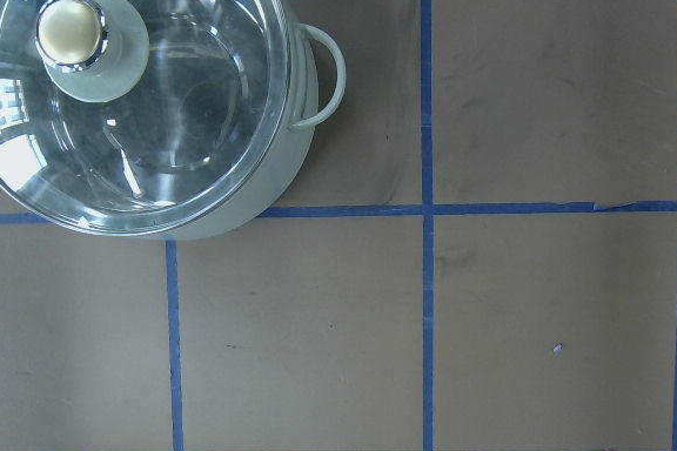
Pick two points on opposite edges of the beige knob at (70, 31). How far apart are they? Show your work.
Actual span ≈ 3.6 cm
Edge pixels: (38, 31), (101, 31)
Apparent span = 101 - 38 = 63 px
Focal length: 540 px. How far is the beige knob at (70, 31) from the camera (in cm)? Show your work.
Depth = focal length · actual span / apparent span = 540 · 3.6 / 63 = 30.9 cm
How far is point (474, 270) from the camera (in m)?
0.507
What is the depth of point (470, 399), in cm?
51.7
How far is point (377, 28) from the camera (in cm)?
49.1
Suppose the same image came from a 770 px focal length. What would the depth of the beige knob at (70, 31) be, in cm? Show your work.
Depth = focal length · actual span / apparent span = 770 · 3.6 / 63 = 44.0 cm
